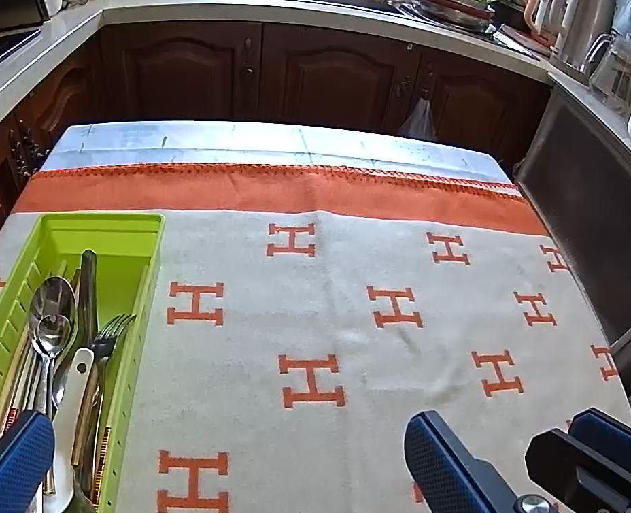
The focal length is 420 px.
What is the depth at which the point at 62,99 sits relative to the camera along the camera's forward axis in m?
0.622

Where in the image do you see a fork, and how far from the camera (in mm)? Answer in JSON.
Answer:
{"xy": [111, 333], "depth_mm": 272}

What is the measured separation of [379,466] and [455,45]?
912mm

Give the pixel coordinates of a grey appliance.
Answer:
(621, 230)

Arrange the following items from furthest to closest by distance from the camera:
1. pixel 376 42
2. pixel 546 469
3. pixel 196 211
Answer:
pixel 376 42, pixel 196 211, pixel 546 469

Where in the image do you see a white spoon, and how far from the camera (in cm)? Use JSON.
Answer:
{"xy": [74, 401], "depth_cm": 22.7}

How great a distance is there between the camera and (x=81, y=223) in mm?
325

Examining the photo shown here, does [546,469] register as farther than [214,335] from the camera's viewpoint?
No

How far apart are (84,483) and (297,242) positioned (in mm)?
281

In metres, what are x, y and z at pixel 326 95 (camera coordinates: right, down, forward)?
(0.037, -0.373, 0.928)

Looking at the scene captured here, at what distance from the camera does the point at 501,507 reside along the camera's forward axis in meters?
0.071

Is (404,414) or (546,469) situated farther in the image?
(404,414)

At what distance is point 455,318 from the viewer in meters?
0.374

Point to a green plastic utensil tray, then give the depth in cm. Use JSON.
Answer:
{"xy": [118, 237], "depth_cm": 33.8}

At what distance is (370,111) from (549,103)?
0.485 m

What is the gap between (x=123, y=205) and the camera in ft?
1.319

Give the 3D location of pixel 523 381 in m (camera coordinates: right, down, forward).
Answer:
(0.197, 0.106, 0.338)

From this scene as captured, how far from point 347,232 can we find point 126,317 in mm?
232

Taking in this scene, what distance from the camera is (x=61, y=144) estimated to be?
0.480 m

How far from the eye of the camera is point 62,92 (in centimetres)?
61.7

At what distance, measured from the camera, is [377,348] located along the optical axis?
334mm
